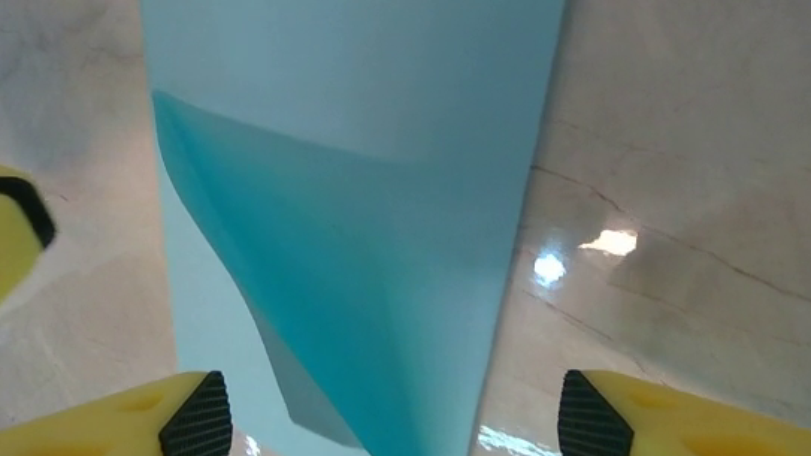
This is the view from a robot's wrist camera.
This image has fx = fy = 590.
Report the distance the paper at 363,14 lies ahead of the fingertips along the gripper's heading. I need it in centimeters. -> Roughly 4.0 cm ahead of the tips.
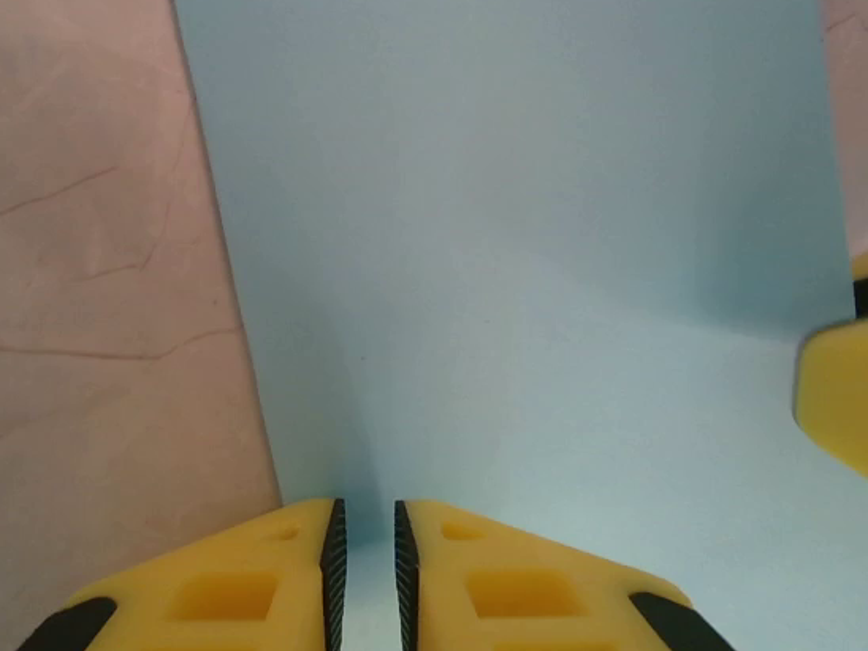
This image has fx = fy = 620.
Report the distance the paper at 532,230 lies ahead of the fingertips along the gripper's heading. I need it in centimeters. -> Roughly 2.9 cm ahead of the tips.
